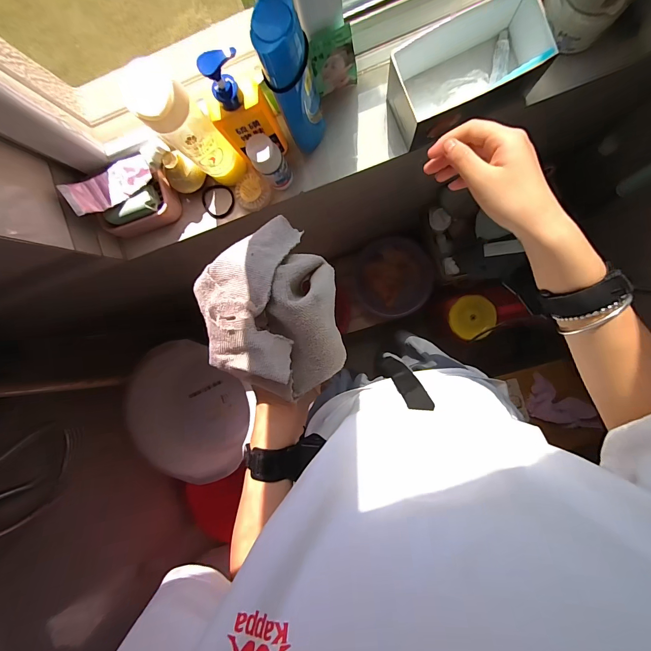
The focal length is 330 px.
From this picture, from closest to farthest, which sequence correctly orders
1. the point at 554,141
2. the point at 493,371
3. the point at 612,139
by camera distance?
the point at 612,139
the point at 554,141
the point at 493,371

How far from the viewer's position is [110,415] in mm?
1010

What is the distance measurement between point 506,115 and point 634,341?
0.771m

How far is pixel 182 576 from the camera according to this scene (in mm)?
318

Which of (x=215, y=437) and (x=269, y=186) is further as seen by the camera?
(x=215, y=437)

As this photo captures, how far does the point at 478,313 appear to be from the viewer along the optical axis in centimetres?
90.2

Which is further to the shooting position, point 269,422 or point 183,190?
point 183,190

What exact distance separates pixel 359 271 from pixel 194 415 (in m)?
0.716

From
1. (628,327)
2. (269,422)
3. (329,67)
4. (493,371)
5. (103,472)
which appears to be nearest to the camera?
(628,327)

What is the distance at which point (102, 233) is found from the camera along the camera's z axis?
54.1 centimetres

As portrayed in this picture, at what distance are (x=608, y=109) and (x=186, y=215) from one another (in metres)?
0.851

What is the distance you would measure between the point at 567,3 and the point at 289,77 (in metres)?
0.376

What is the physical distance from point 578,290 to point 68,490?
1.112 m

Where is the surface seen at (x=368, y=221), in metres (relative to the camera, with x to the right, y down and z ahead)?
(0.135, -0.326, 1.050)

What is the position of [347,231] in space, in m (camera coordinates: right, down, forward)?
(0.071, -0.297, 1.058)

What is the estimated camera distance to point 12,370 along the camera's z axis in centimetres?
86.1

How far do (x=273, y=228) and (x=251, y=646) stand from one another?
0.339 m

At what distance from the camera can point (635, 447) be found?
10.49 inches

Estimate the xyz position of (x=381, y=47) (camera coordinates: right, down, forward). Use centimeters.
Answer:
(8.2, -40.3, 48.5)

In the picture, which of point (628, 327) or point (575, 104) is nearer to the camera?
point (628, 327)

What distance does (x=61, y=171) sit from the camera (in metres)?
0.499

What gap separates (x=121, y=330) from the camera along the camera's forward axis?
1.154 meters

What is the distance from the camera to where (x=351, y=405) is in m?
0.486
